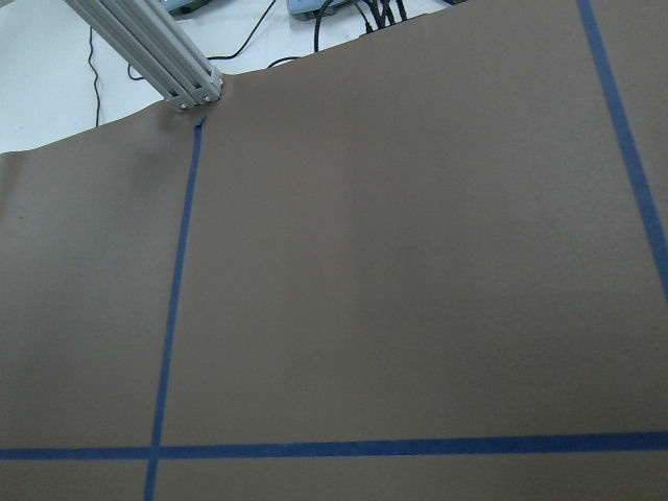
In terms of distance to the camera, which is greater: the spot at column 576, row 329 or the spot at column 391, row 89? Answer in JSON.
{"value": "spot at column 391, row 89"}

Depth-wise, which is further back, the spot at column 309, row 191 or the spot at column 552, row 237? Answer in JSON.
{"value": "spot at column 309, row 191"}

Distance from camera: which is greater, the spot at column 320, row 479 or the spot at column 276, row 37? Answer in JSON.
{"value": "spot at column 276, row 37"}

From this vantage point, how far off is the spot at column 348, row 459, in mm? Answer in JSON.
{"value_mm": 336}

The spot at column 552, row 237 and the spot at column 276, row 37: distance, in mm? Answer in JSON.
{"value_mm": 558}

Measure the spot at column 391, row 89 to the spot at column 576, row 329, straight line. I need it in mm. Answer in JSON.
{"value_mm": 270}

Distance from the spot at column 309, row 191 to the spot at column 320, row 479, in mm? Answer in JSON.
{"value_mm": 241}

